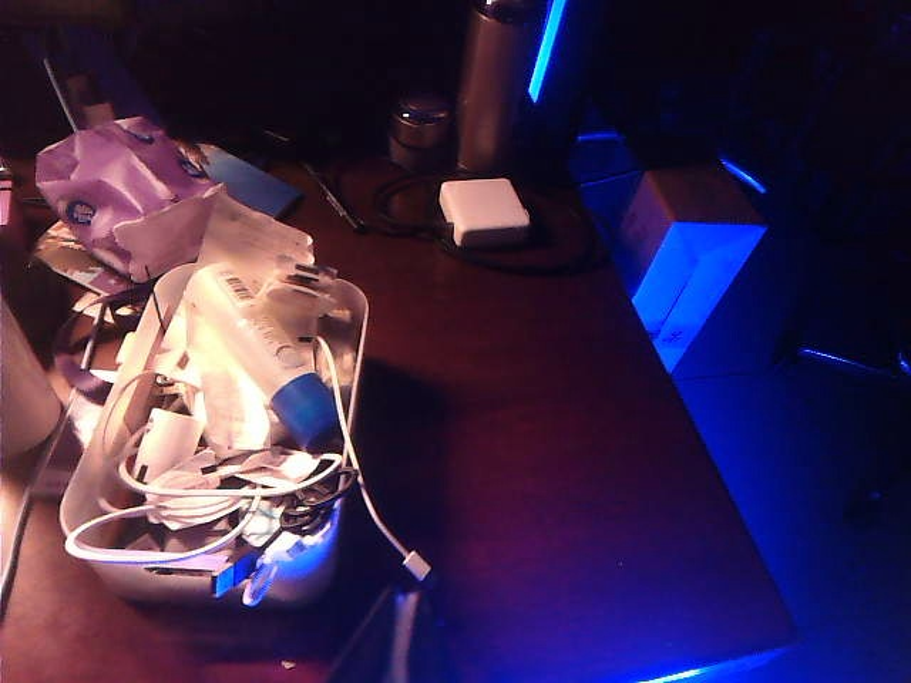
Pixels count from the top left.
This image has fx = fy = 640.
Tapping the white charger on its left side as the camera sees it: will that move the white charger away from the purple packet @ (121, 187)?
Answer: Yes.
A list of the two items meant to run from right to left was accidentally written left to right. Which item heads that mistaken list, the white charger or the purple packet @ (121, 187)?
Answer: The purple packet.
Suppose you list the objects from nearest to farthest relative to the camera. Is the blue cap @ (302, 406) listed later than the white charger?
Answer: No.
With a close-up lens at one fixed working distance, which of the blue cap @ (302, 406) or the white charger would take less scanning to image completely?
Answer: The blue cap.
